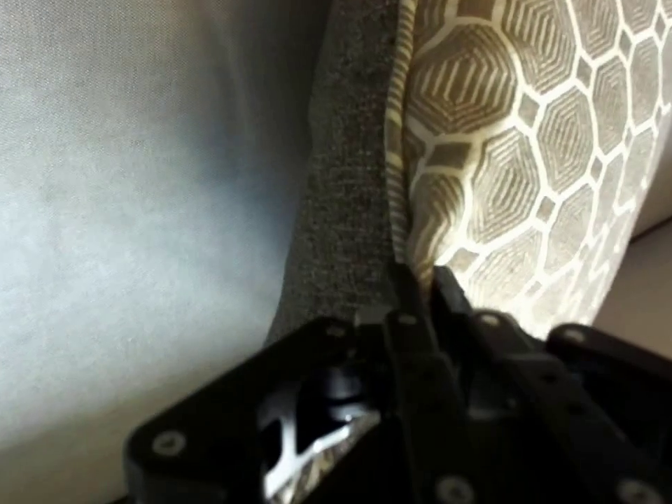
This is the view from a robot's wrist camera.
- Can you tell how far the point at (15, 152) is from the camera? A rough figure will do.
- approx. 0.28 m
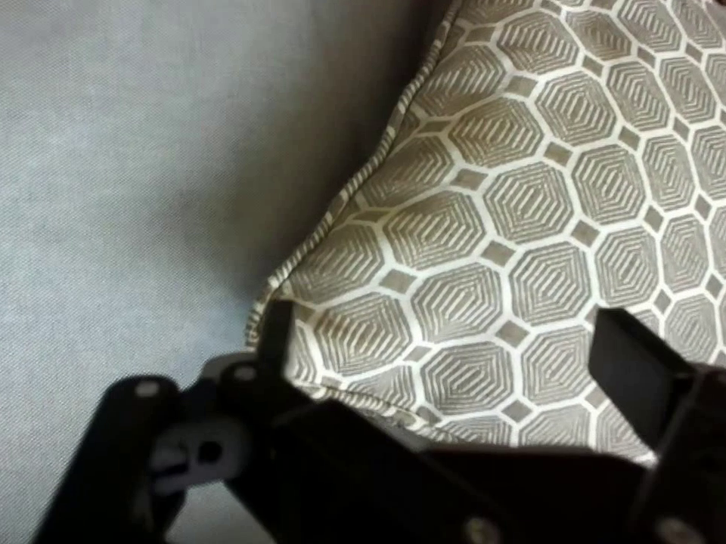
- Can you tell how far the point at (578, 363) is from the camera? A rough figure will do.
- approx. 0.29 m
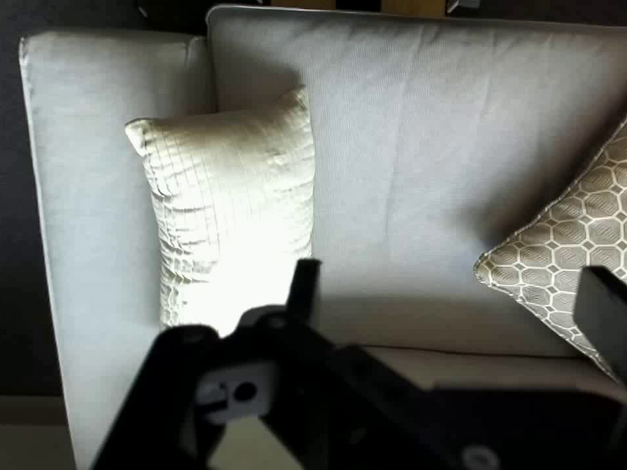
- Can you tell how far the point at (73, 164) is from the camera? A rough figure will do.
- approx. 0.81 m
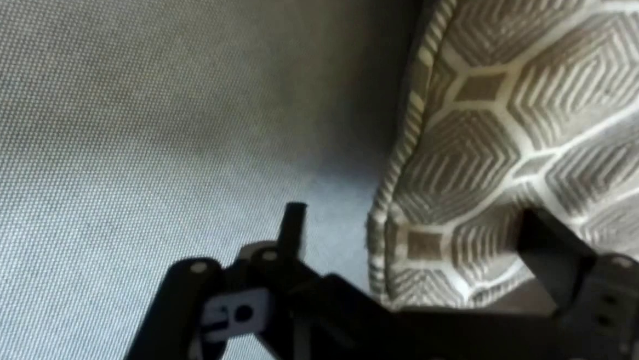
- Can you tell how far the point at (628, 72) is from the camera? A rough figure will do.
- approx. 0.13 m
